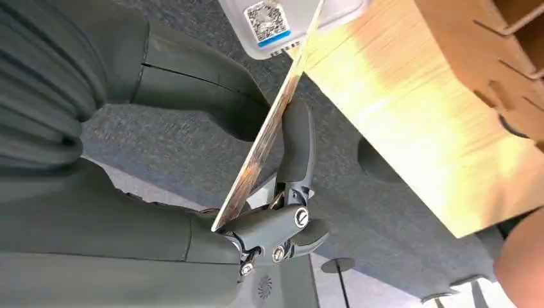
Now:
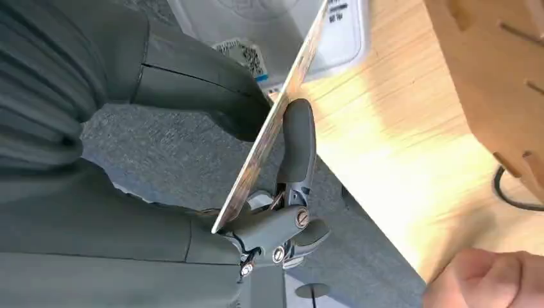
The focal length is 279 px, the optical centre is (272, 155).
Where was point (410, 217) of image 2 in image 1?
[424, 158]
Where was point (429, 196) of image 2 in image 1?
[439, 135]
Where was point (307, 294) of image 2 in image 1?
[333, 269]
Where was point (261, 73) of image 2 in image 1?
[284, 29]
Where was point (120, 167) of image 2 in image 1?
[142, 163]
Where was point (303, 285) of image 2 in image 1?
[328, 261]
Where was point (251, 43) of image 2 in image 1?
[275, 4]
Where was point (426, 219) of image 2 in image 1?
[439, 159]
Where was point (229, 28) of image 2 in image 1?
out of view
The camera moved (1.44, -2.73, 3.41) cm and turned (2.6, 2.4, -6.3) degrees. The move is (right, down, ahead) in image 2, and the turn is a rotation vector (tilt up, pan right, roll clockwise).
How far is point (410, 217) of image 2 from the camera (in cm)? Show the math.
Match in image 1: (424, 158)
Lens distortion: small
With the camera's turn undone = (424, 158) rotated by (-2.6, -2.4, 6.3) degrees = (408, 186)
Disparity in y = 186 - 217 = -31 px
Pixels from centre = 186 - 155 = 31 px
Depth = (focal length * move down - pixels from centre * move ahead) / disparity = (279 * (-2.73) - 31 * 3.41) / (-31) = (-761.67 - 105.71) / (-31) = -867.38 / (-31) = 28.0 cm
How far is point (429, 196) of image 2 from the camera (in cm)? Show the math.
Match in image 1: (439, 135)
Lens distortion: small
With the camera's turn undone = (439, 135) rotated by (-2.6, -2.4, 6.3) degrees = (424, 165)
Disparity in y = 165 - 196 = -31 px
Pixels from centre = 165 - 155 = 10 px
Depth = (focal length * move down - pixels from centre * move ahead) / disparity = (279 * (-2.73) - 10 * 3.41) / (-31) = (-761.67 - 34.1) / (-31) = -795.77 / (-31) = 25.7 cm
